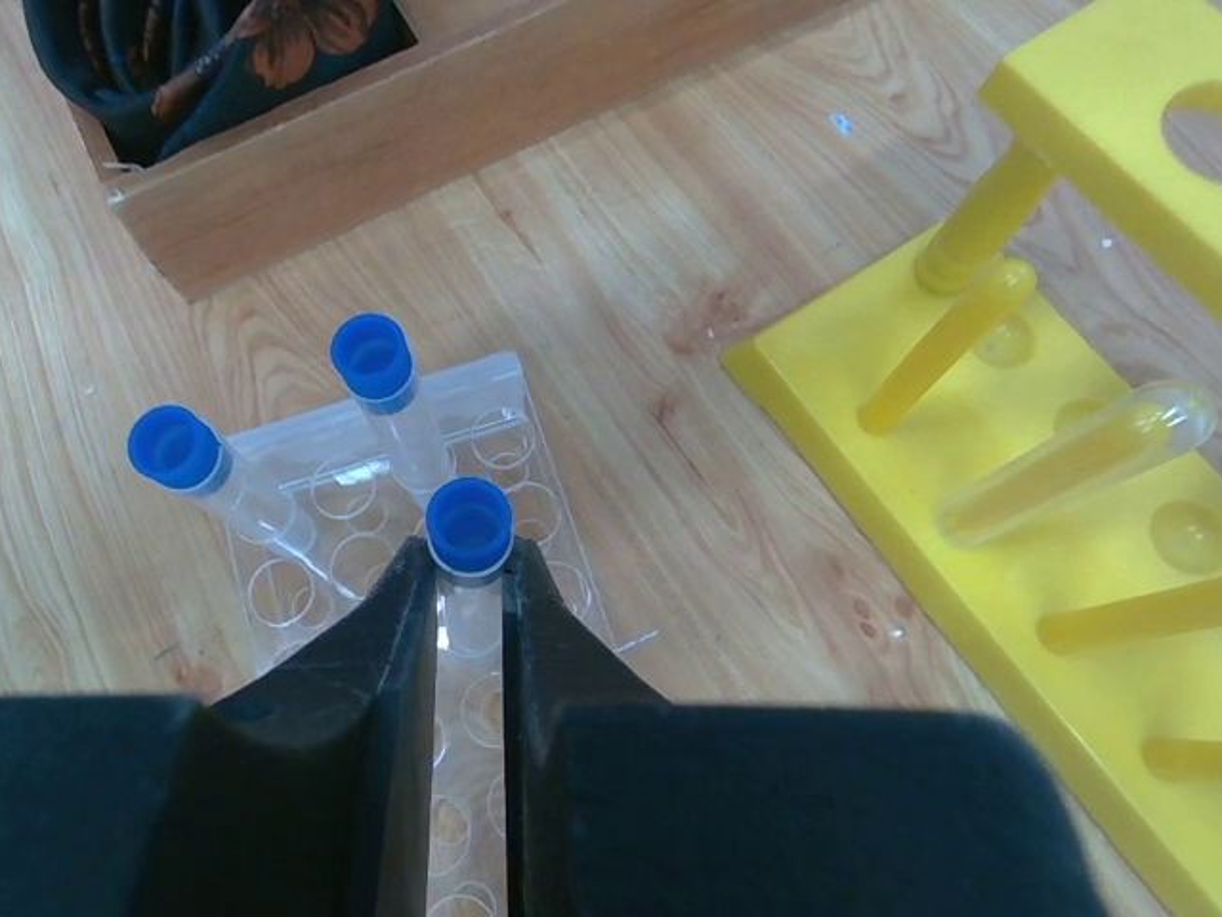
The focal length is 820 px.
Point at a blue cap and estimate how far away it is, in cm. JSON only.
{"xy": [466, 511], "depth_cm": 12.0}
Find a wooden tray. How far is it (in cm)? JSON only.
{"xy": [518, 65], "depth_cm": 22.2}
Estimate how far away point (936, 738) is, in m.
0.033
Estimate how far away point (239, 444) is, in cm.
22.2
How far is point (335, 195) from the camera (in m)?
0.231
